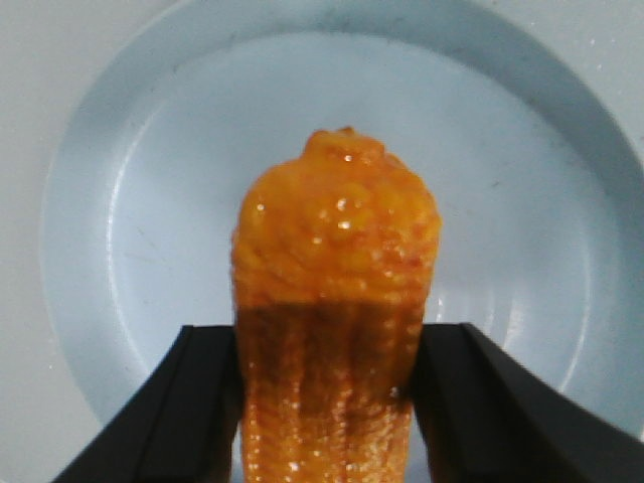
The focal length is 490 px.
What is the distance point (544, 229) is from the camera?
140mm

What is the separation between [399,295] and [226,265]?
8.6 cm

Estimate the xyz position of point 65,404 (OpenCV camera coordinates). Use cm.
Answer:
(-10.3, 7.1, 20.3)

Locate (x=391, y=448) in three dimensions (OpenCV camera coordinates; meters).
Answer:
(0.016, 0.048, 0.109)

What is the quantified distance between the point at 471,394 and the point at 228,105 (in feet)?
0.35

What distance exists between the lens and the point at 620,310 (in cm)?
14.2

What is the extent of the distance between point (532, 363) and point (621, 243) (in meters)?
0.04

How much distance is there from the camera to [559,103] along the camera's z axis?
13.1 centimetres

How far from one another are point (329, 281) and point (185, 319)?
3.98 inches

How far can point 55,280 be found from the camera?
17.3cm

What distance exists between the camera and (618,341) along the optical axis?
0.14 metres

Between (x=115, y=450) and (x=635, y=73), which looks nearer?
(x=115, y=450)

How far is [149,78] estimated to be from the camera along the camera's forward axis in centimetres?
15.8

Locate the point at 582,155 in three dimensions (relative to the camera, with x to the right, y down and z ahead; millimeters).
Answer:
(70, -20, 133)

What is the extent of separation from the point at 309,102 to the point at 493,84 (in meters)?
0.05

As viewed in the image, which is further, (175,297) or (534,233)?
(175,297)

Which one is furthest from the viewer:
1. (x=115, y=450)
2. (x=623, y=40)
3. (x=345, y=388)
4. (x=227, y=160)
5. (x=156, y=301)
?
(x=156, y=301)

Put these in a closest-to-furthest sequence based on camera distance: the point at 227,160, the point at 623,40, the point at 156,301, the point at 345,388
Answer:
the point at 345,388 < the point at 623,40 < the point at 227,160 < the point at 156,301

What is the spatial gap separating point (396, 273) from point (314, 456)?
4.4cm

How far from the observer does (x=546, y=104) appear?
0.13 metres

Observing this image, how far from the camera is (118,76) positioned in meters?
0.16

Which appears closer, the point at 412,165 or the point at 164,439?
the point at 164,439

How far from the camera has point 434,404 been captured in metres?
0.10
